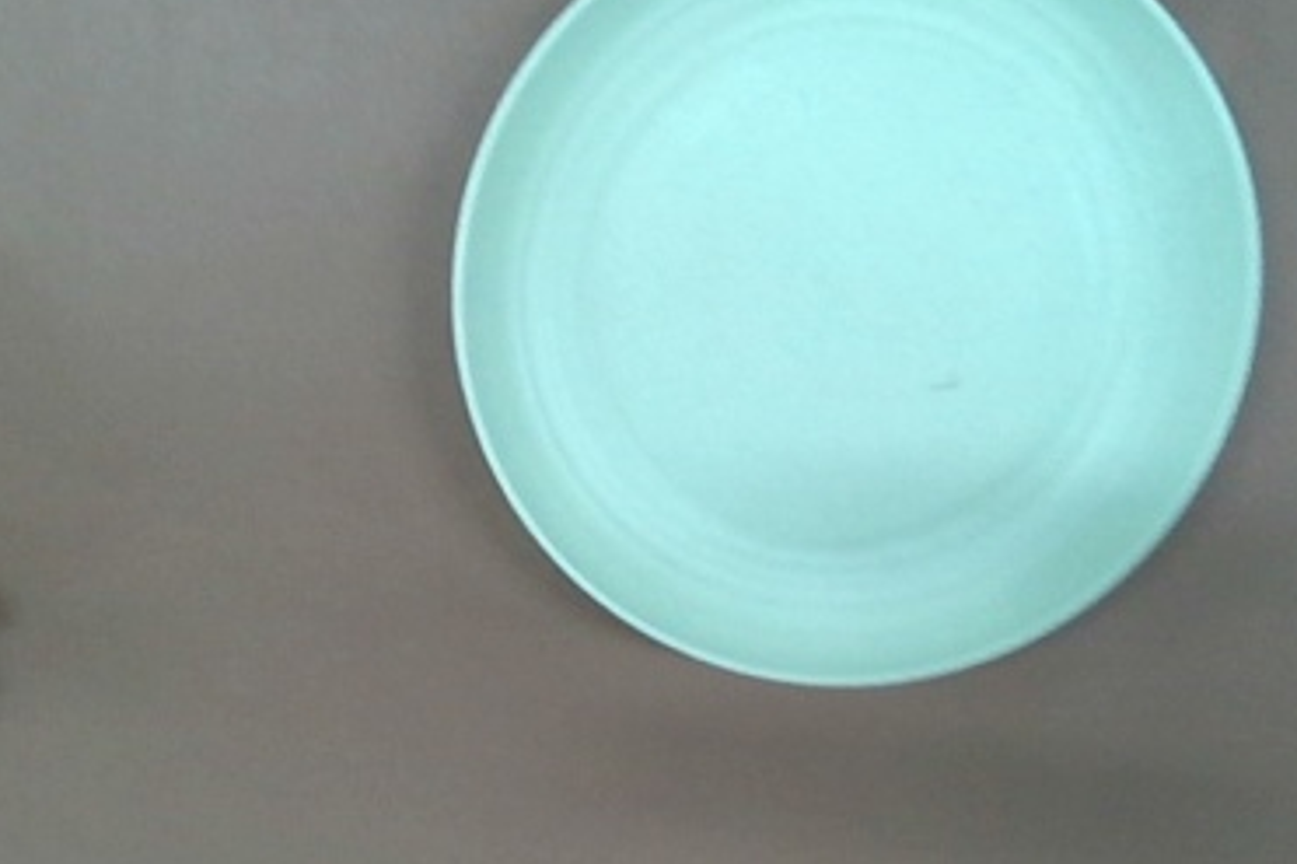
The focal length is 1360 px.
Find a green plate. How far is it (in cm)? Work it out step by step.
Pixel: (861, 246)
Opposite edges: (456, 281), (1256, 281)
Apparent size = 1256 - 456 = 800 px
Physical size ~ 22.5 cm
Depth = focal length * physical size / apparent size = 1360 * 22.5 / 800 = 38.2 cm
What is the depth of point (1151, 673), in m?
0.43
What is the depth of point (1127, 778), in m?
0.44
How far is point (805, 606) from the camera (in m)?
0.42
